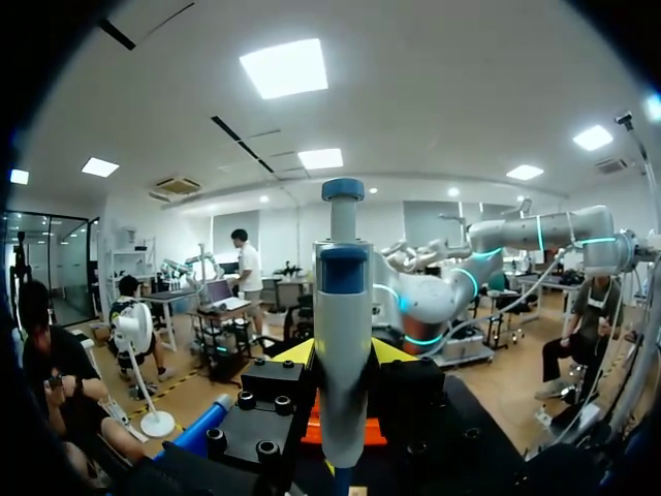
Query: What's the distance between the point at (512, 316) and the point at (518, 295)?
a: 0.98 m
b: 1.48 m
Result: b
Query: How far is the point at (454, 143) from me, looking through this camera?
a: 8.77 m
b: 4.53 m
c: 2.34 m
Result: c
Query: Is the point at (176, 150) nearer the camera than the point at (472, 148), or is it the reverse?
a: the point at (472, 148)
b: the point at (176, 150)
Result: b
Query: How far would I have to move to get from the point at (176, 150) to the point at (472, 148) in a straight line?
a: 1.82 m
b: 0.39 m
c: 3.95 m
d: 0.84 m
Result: c
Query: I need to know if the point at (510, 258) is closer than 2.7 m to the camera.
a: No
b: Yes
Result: a
